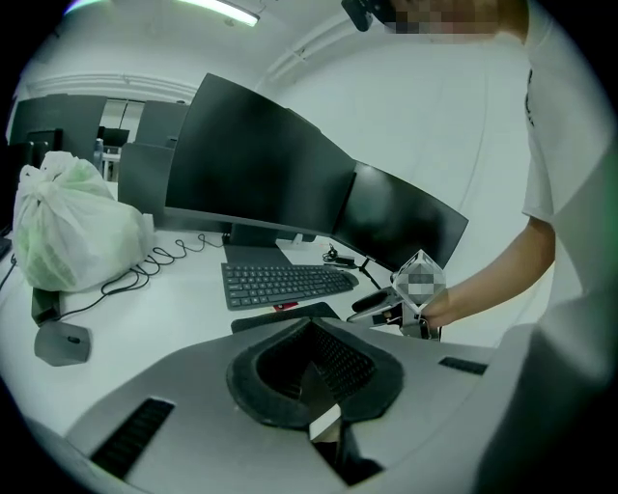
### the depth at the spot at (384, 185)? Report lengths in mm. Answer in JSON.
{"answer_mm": 547}

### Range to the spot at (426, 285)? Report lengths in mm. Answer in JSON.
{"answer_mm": 190}

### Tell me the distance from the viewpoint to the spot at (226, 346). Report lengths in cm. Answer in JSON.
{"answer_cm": 6.3}

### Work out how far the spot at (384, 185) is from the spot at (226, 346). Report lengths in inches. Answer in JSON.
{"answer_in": 26.7}

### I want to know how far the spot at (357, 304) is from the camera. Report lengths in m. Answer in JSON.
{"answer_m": 0.326}

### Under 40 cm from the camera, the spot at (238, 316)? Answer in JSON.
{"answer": true}

